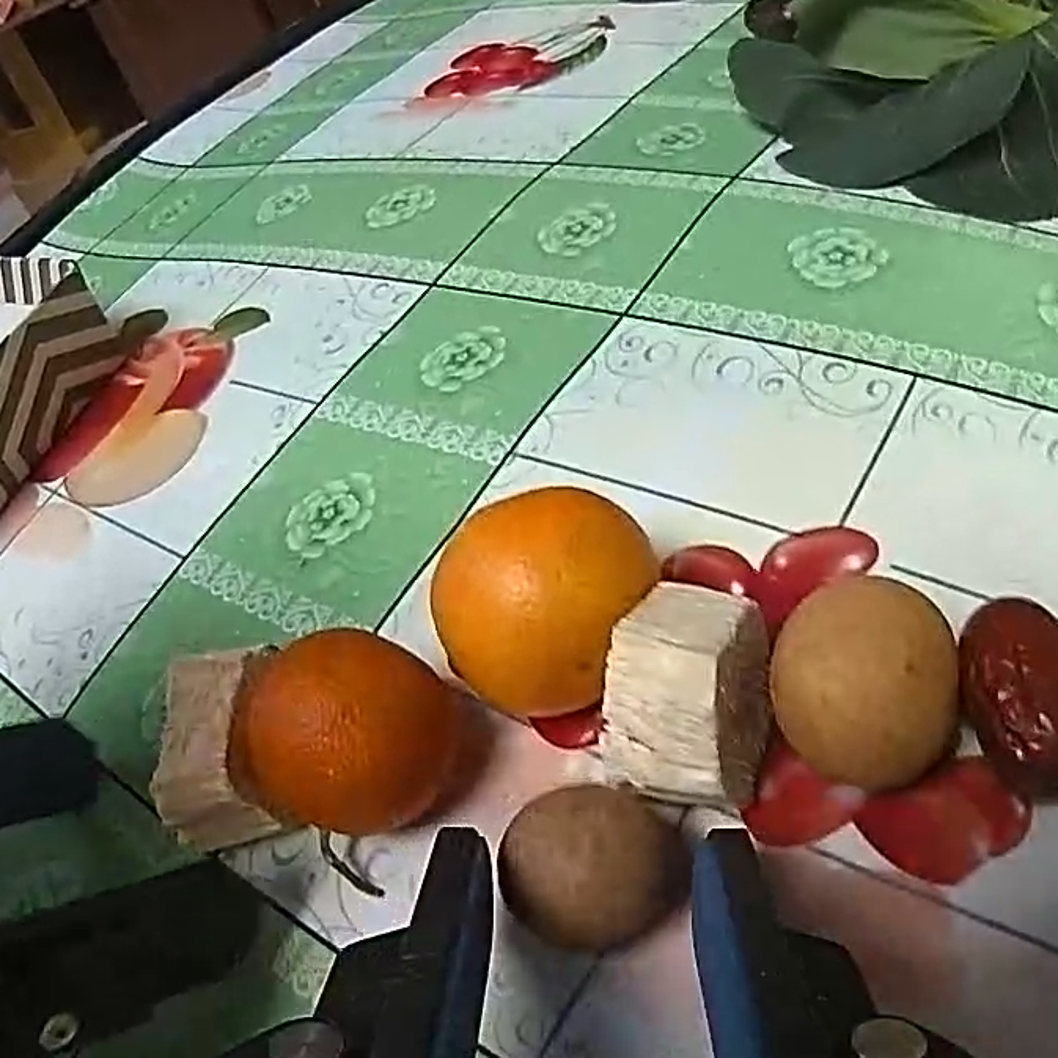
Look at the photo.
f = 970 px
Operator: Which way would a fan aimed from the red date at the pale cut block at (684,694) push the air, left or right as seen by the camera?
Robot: Left.
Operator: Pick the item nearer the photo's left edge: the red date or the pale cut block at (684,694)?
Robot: The pale cut block.
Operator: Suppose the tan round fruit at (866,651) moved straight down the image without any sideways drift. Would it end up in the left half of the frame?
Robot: No.
